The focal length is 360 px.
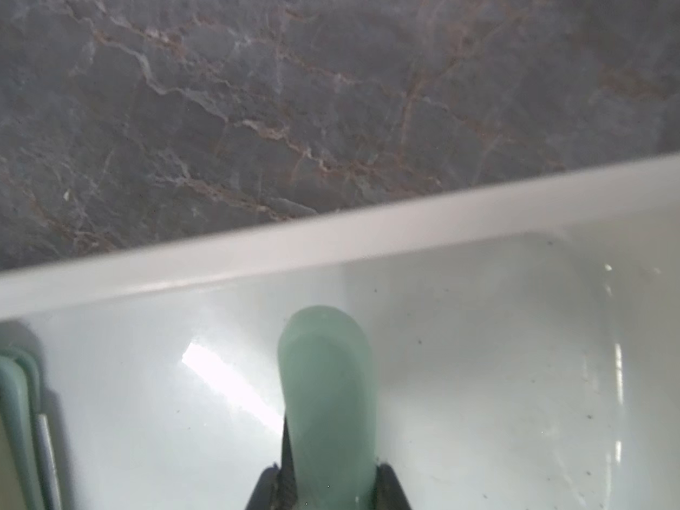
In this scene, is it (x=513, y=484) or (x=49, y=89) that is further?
(x=513, y=484)

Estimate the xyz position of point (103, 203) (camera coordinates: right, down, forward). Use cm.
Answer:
(-7.4, -1.5, 11.0)

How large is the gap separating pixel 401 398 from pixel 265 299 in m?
0.054

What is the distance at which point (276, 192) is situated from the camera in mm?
111

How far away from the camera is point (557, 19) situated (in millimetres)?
102

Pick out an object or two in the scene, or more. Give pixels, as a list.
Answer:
- fruit knife [327,389]

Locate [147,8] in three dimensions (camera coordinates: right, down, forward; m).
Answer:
(-0.056, -0.066, 0.099)

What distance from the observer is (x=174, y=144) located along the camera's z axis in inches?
4.22

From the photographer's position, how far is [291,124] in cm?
10.7

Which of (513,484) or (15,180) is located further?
(513,484)

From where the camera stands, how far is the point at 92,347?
0.117 metres

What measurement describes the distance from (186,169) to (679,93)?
0.146 meters

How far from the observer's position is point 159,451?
0.409 feet

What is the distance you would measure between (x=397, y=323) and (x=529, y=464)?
0.065 metres

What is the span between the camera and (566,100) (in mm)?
106

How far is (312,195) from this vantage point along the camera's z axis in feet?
0.364

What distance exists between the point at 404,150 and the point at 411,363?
0.063 metres
